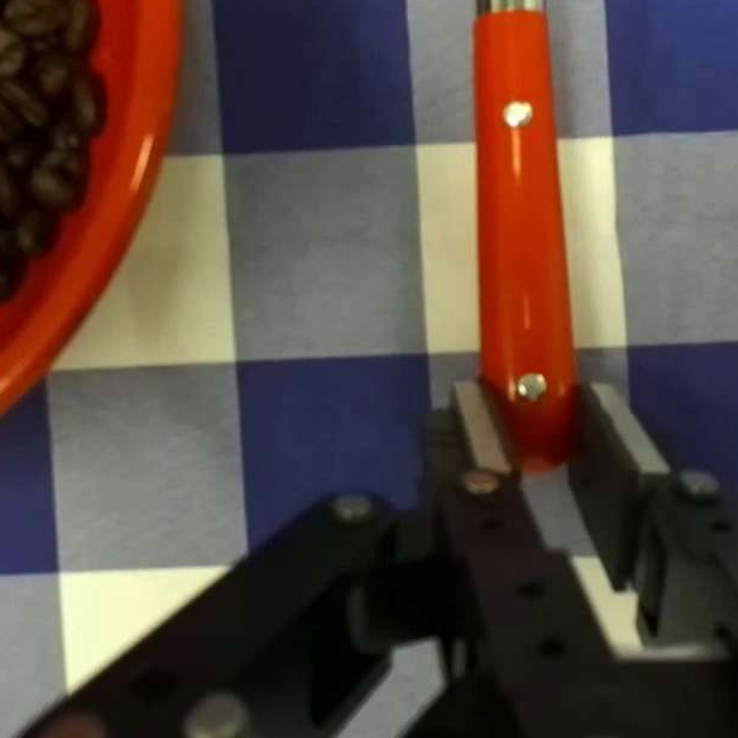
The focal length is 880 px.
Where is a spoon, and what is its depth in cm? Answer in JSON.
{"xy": [520, 215], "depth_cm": 16.4}
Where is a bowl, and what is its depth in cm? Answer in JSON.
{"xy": [138, 142], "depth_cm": 13.0}
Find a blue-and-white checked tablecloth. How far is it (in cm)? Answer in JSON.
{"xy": [322, 263], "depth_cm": 18.3}
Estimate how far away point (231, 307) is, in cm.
18.4
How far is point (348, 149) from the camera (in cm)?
18.2
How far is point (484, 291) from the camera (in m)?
0.169
